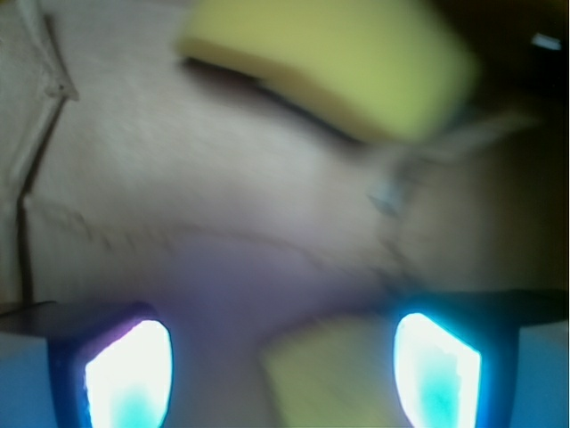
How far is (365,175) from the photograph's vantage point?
9.4 cm

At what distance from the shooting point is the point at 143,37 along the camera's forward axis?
0.085 m

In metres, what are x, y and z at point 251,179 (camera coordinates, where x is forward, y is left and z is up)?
(0.091, 0.006, 0.012)

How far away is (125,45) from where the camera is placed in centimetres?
8.5

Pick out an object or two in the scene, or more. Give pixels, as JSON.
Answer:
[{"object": "smooth yellow sponge", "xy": [335, 66]}]

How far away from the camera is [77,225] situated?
8.5 centimetres

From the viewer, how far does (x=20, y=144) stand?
0.265 ft

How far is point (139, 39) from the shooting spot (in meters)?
0.085

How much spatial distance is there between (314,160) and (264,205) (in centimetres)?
2.1

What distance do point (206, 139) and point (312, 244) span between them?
4.6 centimetres

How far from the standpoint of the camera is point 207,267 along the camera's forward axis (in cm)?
9.0

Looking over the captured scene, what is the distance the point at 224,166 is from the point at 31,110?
60mm

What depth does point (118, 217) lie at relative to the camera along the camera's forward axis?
3.43 inches

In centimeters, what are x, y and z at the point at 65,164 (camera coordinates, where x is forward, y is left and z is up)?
(8.5, 6.1, 1.6)

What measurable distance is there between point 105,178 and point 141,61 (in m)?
0.037
